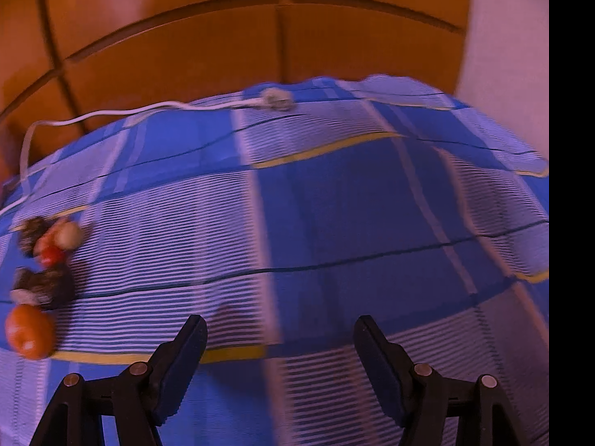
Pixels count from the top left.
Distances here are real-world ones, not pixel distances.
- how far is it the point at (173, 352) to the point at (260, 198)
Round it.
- 13 centimetres
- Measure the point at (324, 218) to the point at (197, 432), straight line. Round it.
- 15 centimetres
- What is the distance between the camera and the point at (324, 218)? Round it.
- 17 centimetres
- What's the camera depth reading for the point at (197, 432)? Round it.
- 8 centimetres
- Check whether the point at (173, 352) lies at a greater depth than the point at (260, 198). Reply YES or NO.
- NO
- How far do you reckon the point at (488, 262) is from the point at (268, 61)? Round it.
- 40 centimetres
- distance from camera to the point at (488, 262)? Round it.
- 13 centimetres
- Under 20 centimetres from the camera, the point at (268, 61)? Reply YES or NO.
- NO
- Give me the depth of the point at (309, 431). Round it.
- 8 centimetres
